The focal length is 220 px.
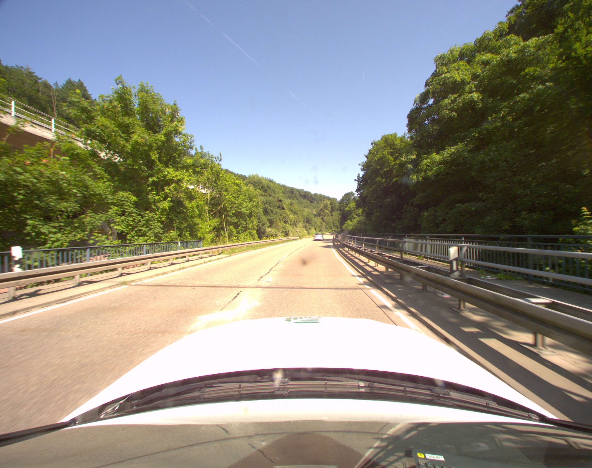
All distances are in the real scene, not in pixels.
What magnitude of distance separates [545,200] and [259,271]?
13.7 metres

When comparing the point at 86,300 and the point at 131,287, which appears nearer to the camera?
the point at 86,300

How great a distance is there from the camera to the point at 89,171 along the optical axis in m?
10.5

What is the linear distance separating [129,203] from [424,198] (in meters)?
21.6

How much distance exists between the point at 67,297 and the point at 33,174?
5.66 metres

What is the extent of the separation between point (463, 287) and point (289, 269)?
660 cm

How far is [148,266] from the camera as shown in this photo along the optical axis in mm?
8873

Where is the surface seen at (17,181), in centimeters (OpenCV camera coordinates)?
(-846, -151, 662)

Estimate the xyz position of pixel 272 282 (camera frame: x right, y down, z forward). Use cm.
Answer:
(-89, 157, 708)

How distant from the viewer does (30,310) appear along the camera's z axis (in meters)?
4.37

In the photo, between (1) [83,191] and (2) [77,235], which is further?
(1) [83,191]

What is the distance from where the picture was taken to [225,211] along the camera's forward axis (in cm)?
2442

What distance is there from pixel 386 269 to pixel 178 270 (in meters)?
8.30

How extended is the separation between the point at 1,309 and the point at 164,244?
8255 mm

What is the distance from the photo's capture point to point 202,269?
9374 millimetres

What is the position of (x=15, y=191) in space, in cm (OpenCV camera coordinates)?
(-872, -126, 679)

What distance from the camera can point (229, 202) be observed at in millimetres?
23218

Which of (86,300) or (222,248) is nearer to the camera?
(86,300)

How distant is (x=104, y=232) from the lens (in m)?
11.1

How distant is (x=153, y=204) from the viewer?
40.3 feet

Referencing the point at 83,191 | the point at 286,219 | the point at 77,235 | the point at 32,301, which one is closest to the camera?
the point at 32,301

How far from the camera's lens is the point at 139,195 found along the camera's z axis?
11530mm

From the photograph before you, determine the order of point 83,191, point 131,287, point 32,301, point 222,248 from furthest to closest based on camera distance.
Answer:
1. point 222,248
2. point 83,191
3. point 131,287
4. point 32,301
